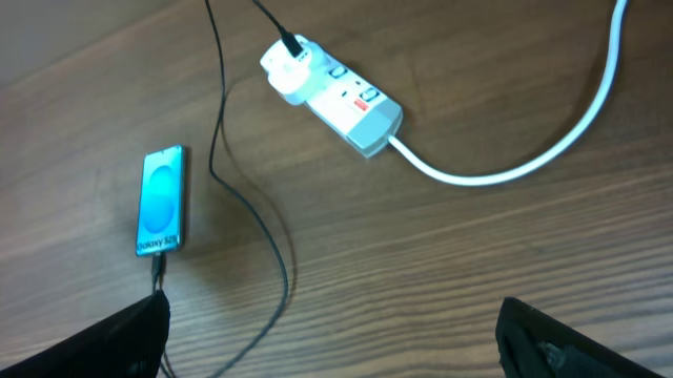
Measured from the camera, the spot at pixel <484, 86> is 36.6 centimetres away.
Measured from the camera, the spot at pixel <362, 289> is 33.7 centimetres away.
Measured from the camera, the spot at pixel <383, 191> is 36.3 centimetres away.
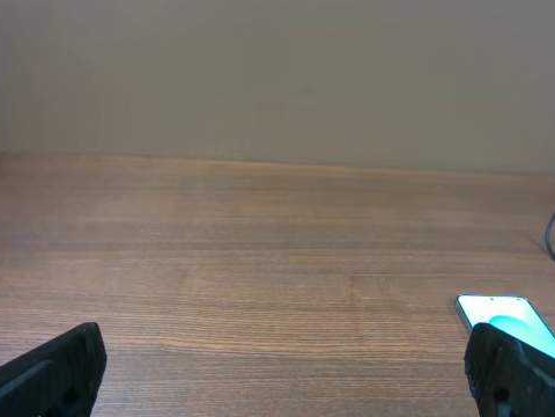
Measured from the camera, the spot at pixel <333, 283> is 37.4 centimetres away.
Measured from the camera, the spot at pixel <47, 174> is 55.9 centimetres away.
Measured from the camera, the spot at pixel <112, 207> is 48.4 centimetres away.
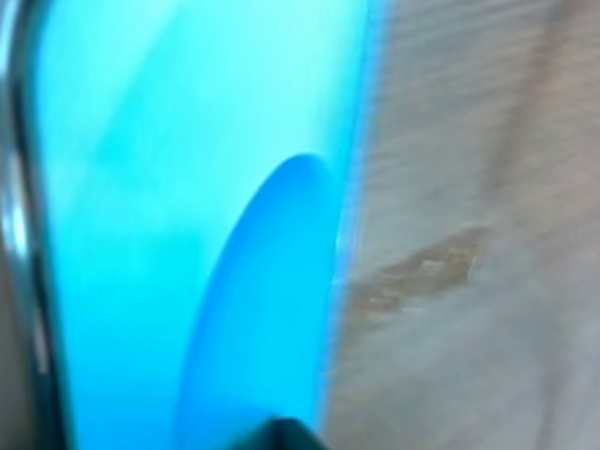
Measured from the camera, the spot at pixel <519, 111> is 13.7 centimetres away.
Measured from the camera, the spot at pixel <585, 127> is 15.9 centimetres away.
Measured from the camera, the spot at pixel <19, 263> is 5.6 centimetres away.
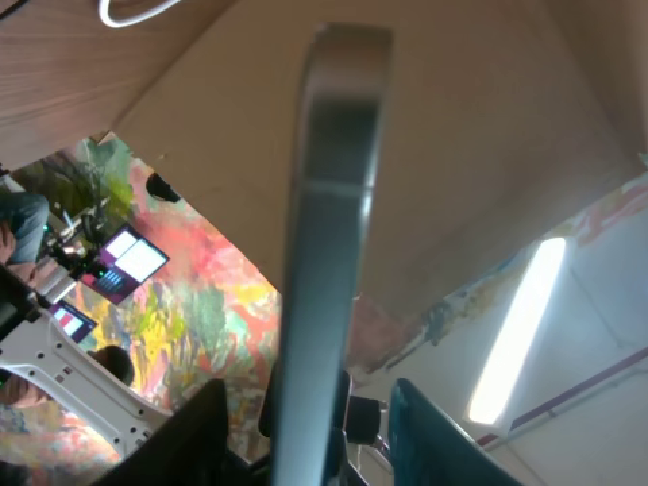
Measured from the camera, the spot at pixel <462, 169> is 92.1 centimetres away.
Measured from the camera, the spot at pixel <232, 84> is 84.3 centimetres away.
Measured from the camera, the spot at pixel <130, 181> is 240.4 centimetres away.
